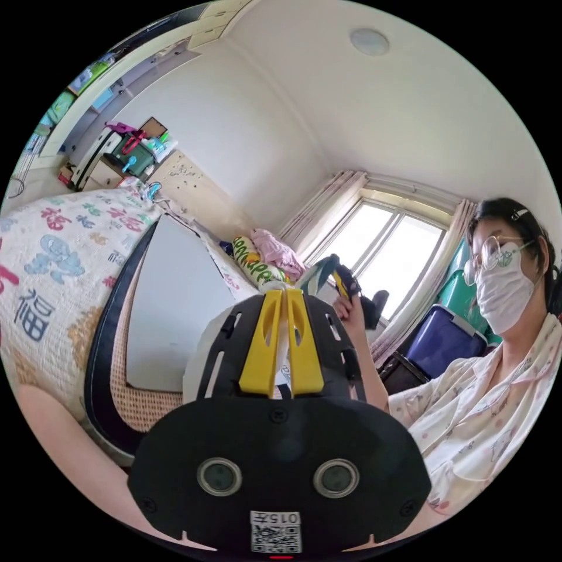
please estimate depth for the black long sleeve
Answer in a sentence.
I don't see any black long sleeve in this image.
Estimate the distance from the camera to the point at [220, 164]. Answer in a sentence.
From the look of it, the point at [220, 164] is 2.54 m from the camera.
